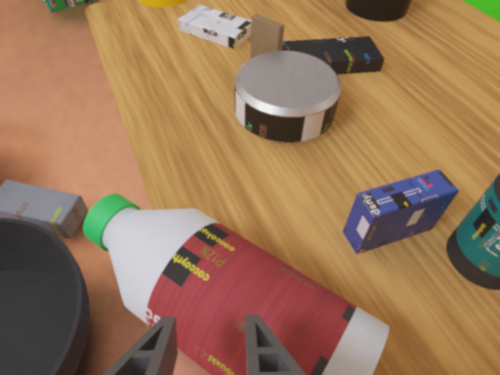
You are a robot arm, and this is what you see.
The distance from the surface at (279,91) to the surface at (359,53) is 4.8 inches.
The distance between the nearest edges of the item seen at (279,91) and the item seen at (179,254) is 4.1 inches.
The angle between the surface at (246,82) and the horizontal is 1°.
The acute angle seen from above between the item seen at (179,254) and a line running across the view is 35°.
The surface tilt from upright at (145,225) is 60°.
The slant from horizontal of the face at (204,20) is 1°.
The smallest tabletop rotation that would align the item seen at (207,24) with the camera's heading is 61°.
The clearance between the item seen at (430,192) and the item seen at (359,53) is 6.3 inches.
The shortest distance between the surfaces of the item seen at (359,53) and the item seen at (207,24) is 1.7 inches.
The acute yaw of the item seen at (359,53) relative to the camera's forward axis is 80°.
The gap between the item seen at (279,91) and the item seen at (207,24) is 2.5 inches.
